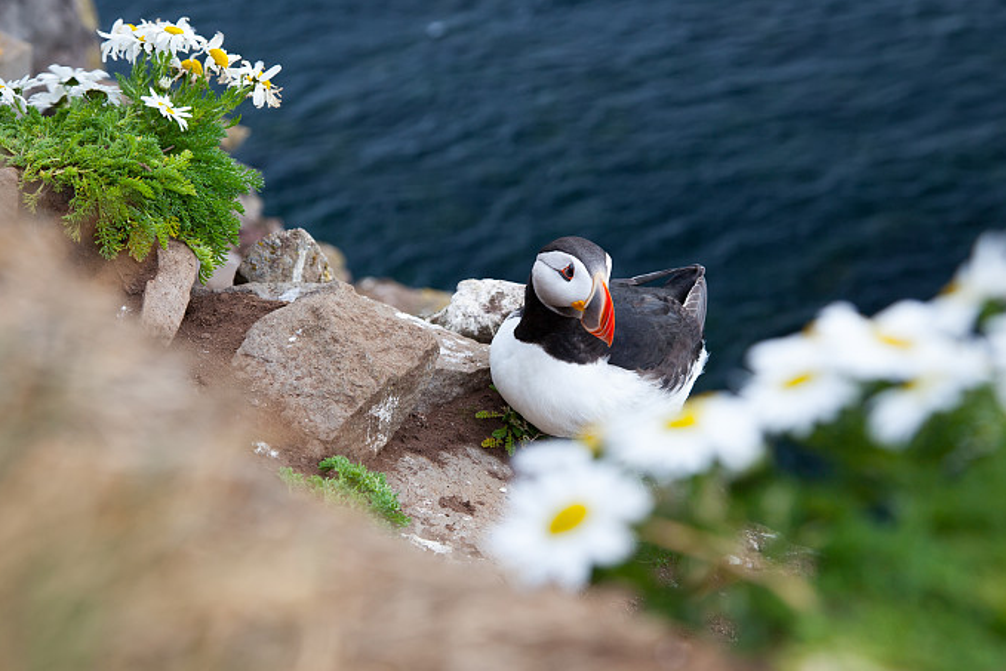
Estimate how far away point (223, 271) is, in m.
6.871
